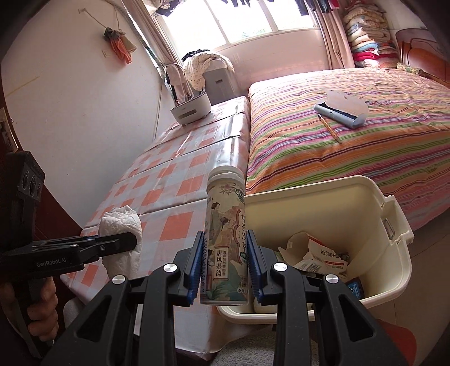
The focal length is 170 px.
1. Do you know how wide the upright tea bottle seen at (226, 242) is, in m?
0.026 m.
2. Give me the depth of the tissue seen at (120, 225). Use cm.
14.6 cm.
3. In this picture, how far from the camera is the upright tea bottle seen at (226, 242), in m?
0.100 m.
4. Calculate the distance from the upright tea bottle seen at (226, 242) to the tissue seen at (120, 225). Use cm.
11.3 cm.
